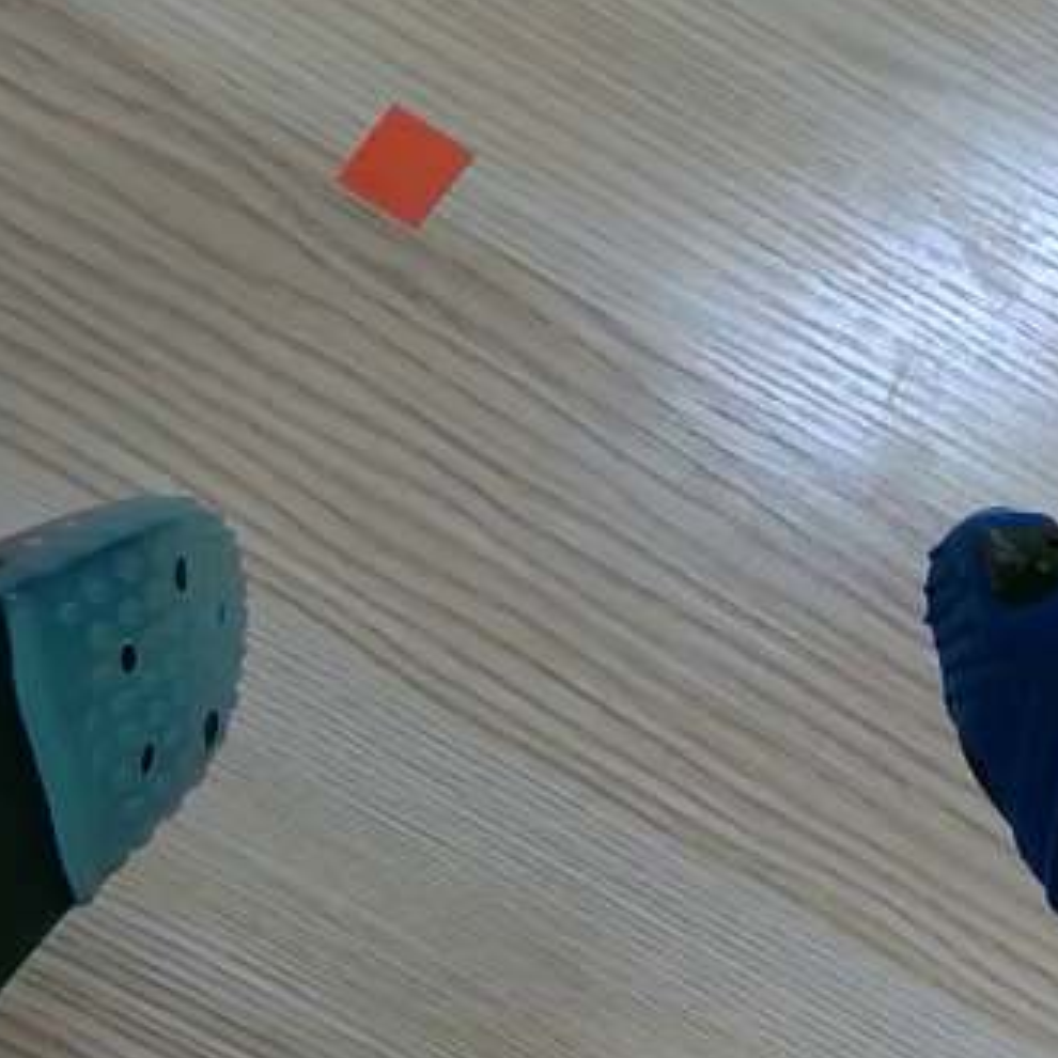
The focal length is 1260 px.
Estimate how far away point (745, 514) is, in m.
0.25
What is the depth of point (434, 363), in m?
0.25
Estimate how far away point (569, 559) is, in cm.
24.7
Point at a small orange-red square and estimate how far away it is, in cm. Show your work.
Location: (408, 165)
Opposite edges: (365, 141), (445, 194)
Apparent size = sqrt((445 - 365)^2 + (194 - 141)^2) = 96 px
True size: about 1.9 cm
Depth = focal length * true size / apparent size = 1260 * 1.9 / 96 = 24.9 cm
